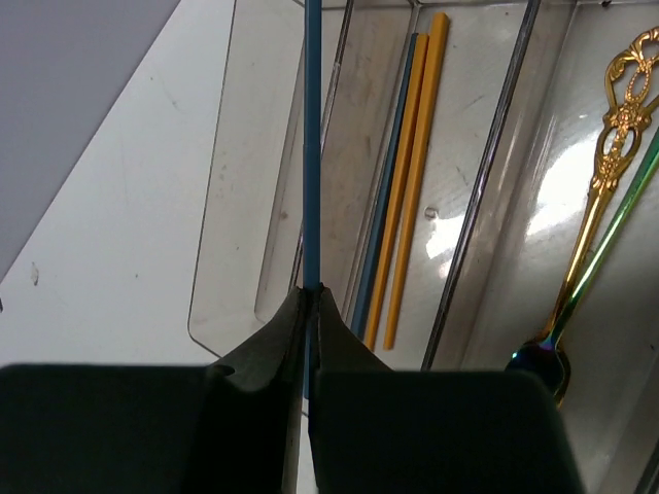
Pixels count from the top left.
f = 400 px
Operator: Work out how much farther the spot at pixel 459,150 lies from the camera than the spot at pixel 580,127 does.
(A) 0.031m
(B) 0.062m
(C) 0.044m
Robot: (A)
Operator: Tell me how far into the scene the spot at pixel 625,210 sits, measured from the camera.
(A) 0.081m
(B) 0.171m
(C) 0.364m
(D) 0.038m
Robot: (B)
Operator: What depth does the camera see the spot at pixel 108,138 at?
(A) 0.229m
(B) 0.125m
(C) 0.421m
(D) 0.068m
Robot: (C)
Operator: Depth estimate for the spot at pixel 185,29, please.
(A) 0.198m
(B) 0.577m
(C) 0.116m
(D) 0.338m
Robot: (D)
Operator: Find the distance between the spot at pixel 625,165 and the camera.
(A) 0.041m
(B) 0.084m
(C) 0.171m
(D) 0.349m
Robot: (C)
